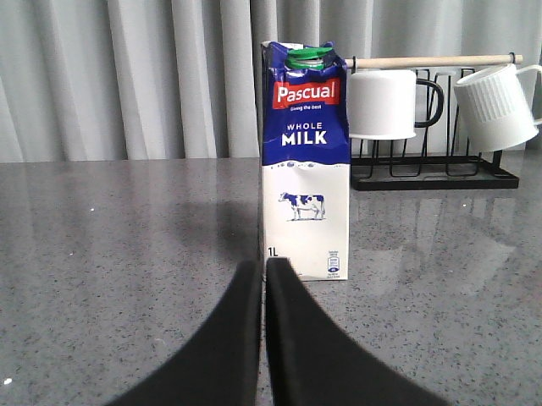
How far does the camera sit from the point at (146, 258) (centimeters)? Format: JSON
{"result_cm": 41.2}
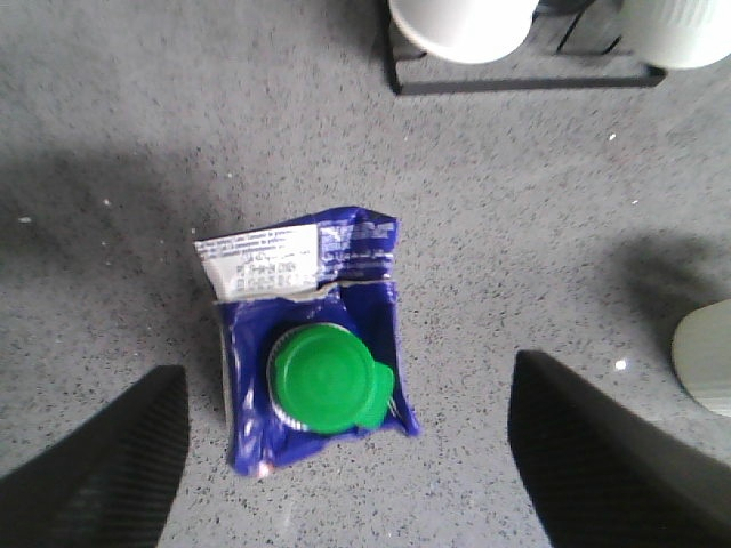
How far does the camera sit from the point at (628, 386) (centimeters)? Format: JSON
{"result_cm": 39.5}
